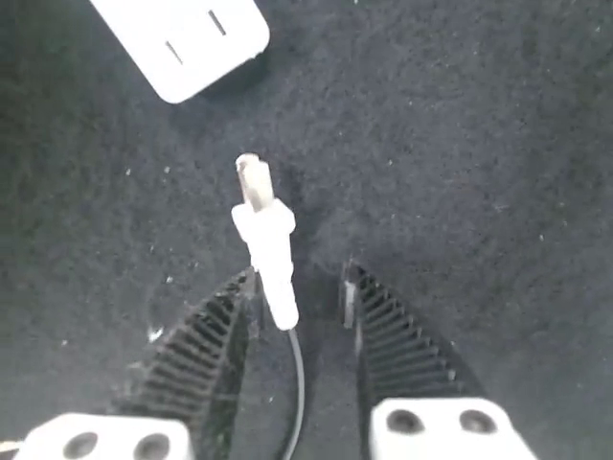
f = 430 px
What's the camera depth reading for pixel (259, 419)? Answer in inches. Roughly is fine.
6
Report the depth value at pixel (280, 187). Answer in inches. Roughly is fine.
5
what's the gap in depth from pixel (442, 352) to pixel (409, 294)
Answer in inches. Roughly is fine.
2
From this vantage point, how far off is the white plug at (263, 231)? Answer in inches. Roughly is fine.
4
which one is more distant pixel (258, 185) or pixel (609, 356)
pixel (609, 356)
How far back from the lens is pixel (155, 239)? Answer in inches. Roughly is fine.
5
Between the white plug at (263, 231) and pixel (259, 419), what's the distance? Answer in inches. Roughly is fine.
3
